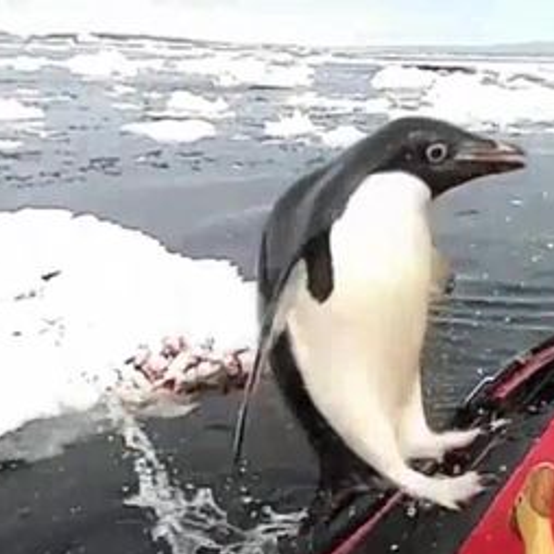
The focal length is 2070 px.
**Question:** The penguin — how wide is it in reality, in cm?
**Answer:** about 26 cm

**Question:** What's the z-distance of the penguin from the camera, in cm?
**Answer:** about 320 cm

